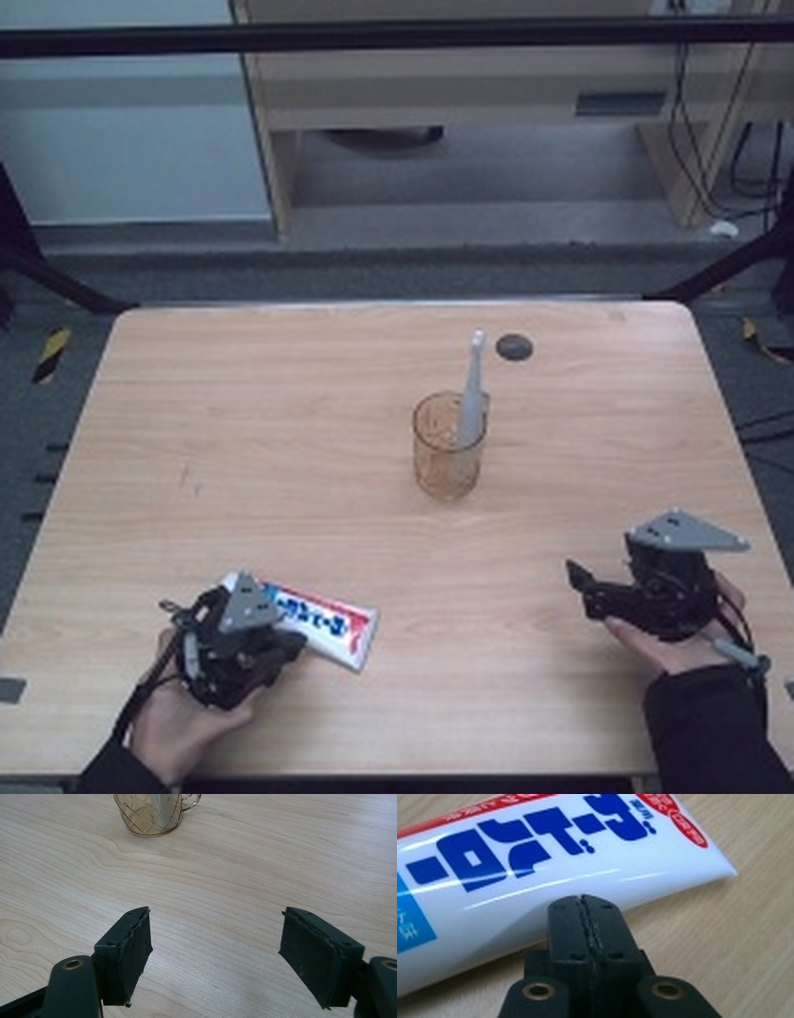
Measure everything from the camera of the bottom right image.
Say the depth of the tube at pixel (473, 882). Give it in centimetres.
~10.1 centimetres.
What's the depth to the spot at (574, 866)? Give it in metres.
~0.097 metres.
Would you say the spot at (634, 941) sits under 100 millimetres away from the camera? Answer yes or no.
Yes.
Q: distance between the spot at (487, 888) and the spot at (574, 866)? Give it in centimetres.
~2.5 centimetres.
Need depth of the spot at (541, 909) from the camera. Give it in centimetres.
~9.3 centimetres.
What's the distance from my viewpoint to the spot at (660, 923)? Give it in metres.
~0.132 metres.
